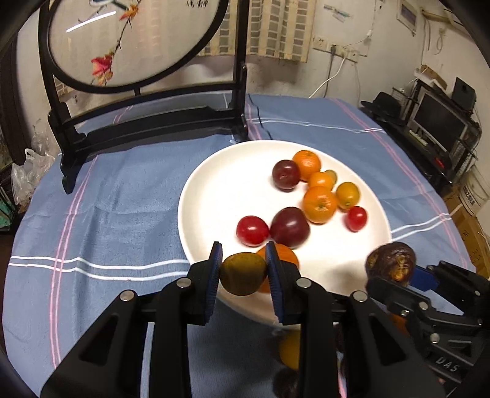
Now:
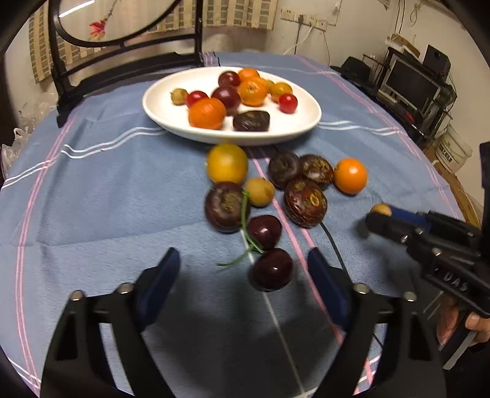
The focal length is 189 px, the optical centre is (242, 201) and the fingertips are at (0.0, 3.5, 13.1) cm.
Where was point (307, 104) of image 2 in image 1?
[375, 216]
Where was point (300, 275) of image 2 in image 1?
out of view
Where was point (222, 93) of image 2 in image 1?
[289, 223]
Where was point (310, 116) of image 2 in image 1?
[379, 232]
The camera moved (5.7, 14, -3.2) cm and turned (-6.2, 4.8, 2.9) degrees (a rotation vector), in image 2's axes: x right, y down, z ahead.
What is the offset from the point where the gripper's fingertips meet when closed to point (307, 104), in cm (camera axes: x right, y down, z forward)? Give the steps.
Match in image 1: (375, 216)
Lens distortion: too large to triangulate
Depth by eye ≈ 25.8 cm
Right of the camera ≈ 10.2 cm
Down from the camera ≈ -15.3 cm
From the fingertips = (right, down, depth) - fingertips = (10.2, -15.3, 25.8) - (0.0, 3.5, 13.1) = (10.2, -18.8, 12.7) cm
Would the fingertips close on that exact spot? no
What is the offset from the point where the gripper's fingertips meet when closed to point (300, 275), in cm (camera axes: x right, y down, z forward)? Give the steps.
Match in image 1: out of view, so can't triangulate
Depth by eye ≈ 13.1 cm
Right of the camera ≈ 4.4 cm
Down from the camera ≈ 5.7 cm
From the fingertips = (right, down, depth) - fingertips = (4.4, 5.7, 13.1) - (0.0, 3.5, 13.1) = (4.4, 2.2, 0.0) cm
Would the fingertips close on that exact spot? no
